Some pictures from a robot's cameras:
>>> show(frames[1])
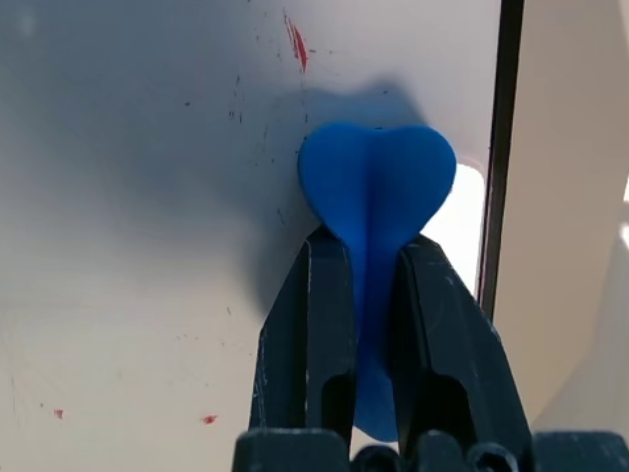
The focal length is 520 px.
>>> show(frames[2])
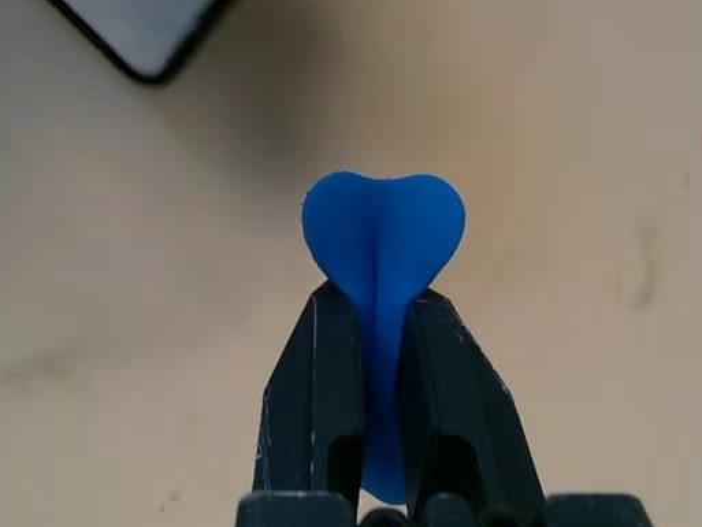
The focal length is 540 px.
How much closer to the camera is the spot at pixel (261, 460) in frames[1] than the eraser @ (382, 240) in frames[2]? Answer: 4.9 cm.
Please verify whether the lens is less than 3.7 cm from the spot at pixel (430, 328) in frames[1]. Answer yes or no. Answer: No.
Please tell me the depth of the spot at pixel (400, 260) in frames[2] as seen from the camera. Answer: Around 10.9 cm.
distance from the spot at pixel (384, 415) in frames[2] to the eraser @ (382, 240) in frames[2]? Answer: Around 3.6 cm.
